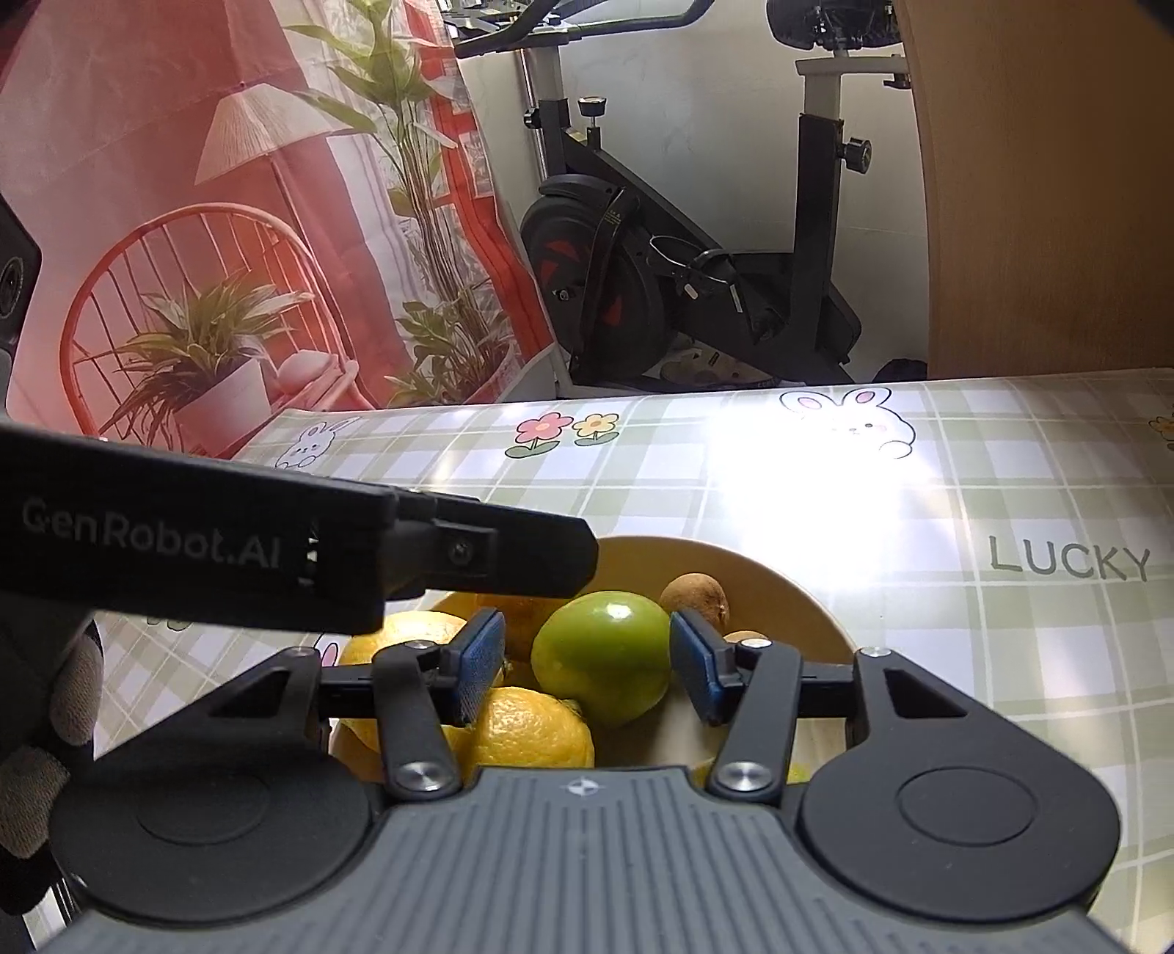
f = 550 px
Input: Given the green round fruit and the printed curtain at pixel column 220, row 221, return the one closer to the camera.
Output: The green round fruit
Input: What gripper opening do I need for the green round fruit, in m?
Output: 0.045 metres
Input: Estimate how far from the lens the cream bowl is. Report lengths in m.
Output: 0.177 metres
